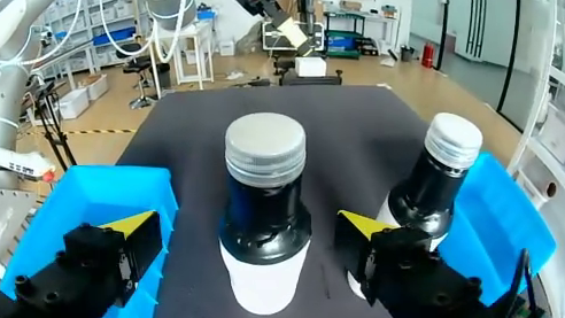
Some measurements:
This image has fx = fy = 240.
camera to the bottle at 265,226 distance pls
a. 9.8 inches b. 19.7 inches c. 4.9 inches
c.

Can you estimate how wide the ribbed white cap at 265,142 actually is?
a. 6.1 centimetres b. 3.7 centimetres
b.

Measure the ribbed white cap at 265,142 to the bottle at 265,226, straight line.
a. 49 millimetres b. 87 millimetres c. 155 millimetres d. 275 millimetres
a.

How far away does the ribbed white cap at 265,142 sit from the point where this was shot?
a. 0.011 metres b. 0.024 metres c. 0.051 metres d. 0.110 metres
d.

